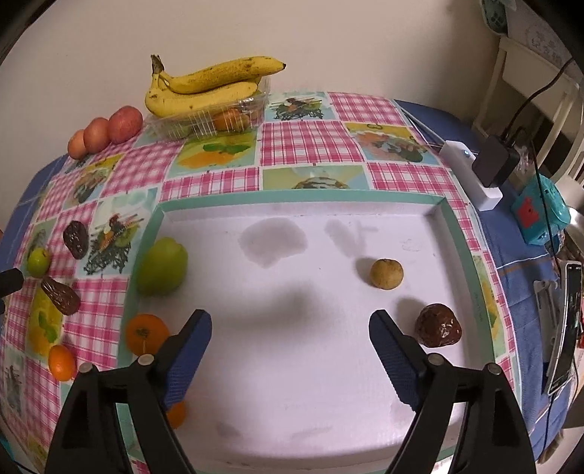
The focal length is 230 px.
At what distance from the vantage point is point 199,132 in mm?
292

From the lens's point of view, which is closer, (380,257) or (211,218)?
(380,257)

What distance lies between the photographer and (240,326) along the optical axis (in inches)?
6.33

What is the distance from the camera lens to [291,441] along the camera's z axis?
0.11 meters

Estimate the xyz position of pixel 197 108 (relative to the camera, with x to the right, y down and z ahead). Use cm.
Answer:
(-12.3, -17.2, 25.2)

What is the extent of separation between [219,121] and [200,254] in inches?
7.79

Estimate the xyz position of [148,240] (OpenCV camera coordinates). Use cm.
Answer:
(-13.0, 0.2, 18.0)

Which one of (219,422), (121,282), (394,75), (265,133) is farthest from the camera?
(394,75)

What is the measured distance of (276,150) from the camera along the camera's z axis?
10.44 inches

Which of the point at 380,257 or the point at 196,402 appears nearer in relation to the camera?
the point at 196,402

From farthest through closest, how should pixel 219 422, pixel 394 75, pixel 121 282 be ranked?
pixel 394 75 → pixel 121 282 → pixel 219 422

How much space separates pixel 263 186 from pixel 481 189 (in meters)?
0.27

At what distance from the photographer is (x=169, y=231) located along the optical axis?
0.679 ft

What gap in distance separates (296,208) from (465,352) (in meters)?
0.20

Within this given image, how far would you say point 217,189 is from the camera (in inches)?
9.21

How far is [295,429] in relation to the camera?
118 millimetres

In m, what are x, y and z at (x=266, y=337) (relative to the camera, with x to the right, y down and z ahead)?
(-0.019, 0.074, 0.156)

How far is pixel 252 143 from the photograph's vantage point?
0.28 meters

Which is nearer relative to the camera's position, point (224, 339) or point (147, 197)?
point (224, 339)

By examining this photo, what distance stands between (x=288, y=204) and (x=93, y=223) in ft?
0.87

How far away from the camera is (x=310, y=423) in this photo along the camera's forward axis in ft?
0.40

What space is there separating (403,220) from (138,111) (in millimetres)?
482

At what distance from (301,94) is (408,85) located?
234 millimetres
